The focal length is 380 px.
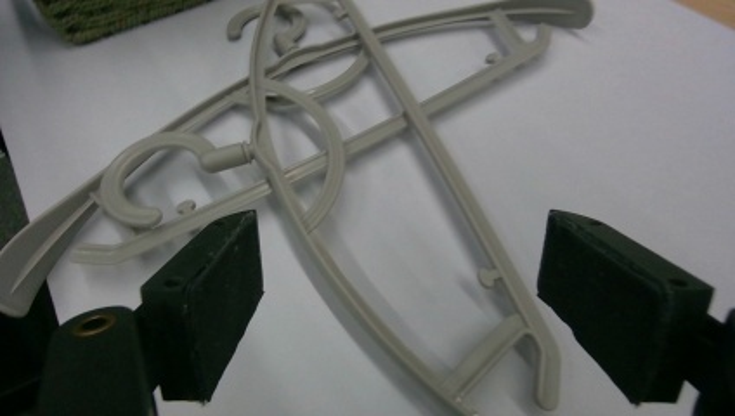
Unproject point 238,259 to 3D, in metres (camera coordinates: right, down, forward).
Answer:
(-0.029, 0.012, 0.085)

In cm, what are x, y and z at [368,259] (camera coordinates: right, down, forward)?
(0.1, 2.8, 20.5)

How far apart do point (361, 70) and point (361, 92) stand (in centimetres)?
1.7

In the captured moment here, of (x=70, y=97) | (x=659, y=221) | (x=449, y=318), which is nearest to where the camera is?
(x=449, y=318)

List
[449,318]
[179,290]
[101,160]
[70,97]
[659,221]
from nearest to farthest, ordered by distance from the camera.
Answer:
[179,290] < [449,318] < [659,221] < [101,160] < [70,97]

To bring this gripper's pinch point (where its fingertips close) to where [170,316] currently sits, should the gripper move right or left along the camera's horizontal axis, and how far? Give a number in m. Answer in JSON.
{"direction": "left", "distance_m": 0.042}

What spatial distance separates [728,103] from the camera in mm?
258

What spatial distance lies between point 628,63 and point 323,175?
245 mm

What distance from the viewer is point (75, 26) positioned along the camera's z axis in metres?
0.292

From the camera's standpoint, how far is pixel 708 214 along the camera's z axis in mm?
215

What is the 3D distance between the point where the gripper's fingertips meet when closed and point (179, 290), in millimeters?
64

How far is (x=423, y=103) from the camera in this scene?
25.2 cm

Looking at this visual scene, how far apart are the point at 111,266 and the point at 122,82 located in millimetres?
154

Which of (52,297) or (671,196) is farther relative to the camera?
(671,196)

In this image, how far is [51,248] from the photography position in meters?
0.198

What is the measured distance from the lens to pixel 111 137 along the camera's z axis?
0.253 m

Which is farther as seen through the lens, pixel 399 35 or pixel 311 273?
pixel 399 35

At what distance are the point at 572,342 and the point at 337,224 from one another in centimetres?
13.4

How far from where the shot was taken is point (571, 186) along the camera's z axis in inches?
8.91

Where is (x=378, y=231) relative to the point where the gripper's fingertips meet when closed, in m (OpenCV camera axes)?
(-0.002, 0.007, 0.101)

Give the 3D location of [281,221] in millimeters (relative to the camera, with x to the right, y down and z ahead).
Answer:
(-49, 8, 217)

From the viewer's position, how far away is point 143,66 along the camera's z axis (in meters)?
0.290

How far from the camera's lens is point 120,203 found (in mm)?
201

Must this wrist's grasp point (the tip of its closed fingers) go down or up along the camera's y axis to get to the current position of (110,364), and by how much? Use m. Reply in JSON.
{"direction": "down", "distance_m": 0.016}

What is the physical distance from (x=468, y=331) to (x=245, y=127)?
0.624 ft

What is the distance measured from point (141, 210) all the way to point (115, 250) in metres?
0.023

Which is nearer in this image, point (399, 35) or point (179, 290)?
point (179, 290)
